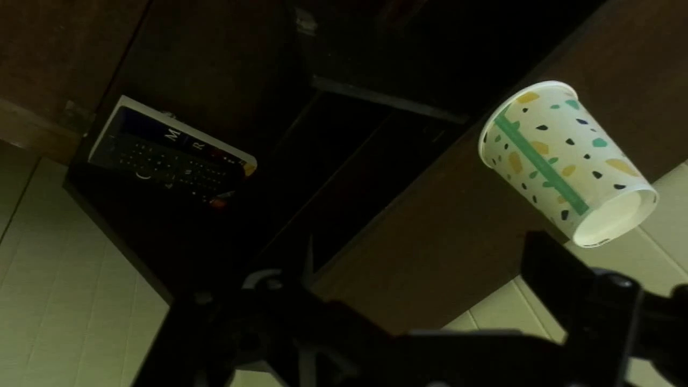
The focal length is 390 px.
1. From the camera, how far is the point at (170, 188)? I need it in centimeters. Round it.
56 centimeters
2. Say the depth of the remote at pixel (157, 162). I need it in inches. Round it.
20 inches
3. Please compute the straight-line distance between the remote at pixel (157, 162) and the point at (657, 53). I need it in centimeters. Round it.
54 centimeters
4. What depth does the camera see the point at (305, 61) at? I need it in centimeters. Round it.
30 centimeters
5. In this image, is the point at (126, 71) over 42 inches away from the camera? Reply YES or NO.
NO
